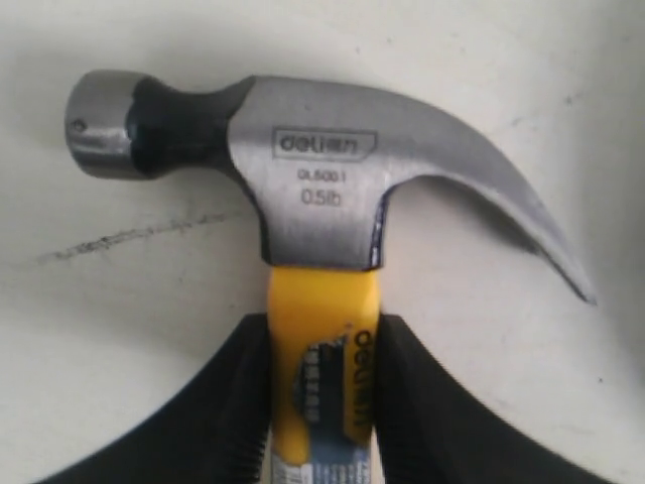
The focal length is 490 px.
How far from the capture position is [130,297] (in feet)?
0.401

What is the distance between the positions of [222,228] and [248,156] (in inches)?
1.30

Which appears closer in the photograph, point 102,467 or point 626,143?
point 102,467

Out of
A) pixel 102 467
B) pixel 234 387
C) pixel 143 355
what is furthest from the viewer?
pixel 143 355

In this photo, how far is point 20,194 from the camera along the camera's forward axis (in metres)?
0.119

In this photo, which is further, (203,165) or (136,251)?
(136,251)

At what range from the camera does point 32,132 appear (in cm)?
11.5

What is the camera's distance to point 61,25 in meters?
0.110

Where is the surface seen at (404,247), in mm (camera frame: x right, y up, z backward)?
(19, -6, -114)

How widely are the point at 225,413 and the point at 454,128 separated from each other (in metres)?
0.064

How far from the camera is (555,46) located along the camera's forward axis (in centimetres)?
10.3

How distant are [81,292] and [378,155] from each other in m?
0.083

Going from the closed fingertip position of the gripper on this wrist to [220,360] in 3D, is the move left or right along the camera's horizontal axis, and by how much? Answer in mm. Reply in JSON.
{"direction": "left", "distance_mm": 20}

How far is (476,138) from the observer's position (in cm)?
9.5

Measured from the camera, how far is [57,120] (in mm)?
114

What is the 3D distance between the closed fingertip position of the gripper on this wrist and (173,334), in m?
0.038

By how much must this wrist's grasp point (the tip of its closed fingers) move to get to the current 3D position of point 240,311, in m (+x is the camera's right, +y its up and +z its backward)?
(-0.021, 0.010, -0.001)

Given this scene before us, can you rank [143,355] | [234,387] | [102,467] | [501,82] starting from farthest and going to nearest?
1. [143,355]
2. [501,82]
3. [234,387]
4. [102,467]

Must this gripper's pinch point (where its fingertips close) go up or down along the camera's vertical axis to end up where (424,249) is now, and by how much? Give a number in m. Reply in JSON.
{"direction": "up", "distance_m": 0.025}

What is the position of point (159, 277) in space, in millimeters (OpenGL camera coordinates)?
(-39, -14, -120)

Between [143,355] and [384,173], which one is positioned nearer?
[384,173]

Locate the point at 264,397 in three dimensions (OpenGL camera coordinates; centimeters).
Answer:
(-1.2, -3.7, -10.4)

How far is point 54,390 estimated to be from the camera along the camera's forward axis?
129 millimetres

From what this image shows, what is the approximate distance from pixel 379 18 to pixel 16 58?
0.081 metres

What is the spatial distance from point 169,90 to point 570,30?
8.1cm

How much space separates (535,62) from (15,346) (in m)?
0.140

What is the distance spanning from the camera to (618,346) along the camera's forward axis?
115 mm
